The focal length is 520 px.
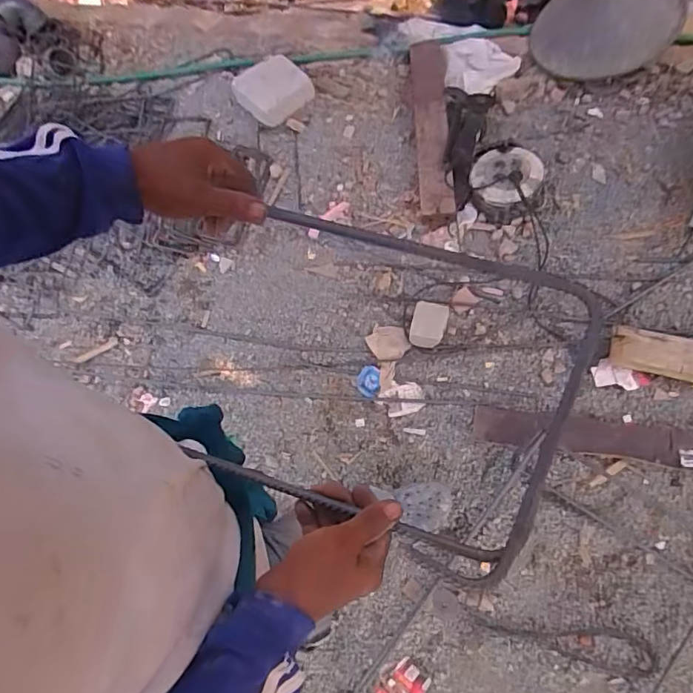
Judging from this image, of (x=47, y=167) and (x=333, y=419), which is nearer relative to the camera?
(x=47, y=167)

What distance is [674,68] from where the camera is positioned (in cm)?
176.6

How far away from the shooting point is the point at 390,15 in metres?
2.07

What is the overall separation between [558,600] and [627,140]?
138.5 centimetres

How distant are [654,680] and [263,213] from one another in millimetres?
1215

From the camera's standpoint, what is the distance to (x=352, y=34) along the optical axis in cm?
200.8

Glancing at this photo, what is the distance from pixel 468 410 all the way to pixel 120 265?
113.5 centimetres

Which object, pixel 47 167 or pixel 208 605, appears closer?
pixel 208 605

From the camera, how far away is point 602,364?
1.30 m

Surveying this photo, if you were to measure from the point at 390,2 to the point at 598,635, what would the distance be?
2224mm

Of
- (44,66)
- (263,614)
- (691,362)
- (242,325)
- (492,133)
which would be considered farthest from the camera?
(44,66)

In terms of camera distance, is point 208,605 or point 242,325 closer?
point 208,605

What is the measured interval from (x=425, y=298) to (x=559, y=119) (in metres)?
0.78

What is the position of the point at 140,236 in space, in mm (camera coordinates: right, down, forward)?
(-616, -312, 1666)

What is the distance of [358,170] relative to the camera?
5.455ft

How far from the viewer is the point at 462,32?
1946 millimetres

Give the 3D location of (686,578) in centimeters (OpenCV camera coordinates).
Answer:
(77.4, 53.1, 106.4)

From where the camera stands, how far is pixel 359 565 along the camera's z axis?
1.223ft

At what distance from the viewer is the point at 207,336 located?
1.53m

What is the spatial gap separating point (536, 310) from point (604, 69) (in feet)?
2.99

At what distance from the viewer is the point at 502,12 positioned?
2097 mm

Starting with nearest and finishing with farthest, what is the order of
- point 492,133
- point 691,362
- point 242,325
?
1. point 691,362
2. point 242,325
3. point 492,133

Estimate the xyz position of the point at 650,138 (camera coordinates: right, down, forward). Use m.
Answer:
(0.946, -0.625, 1.645)
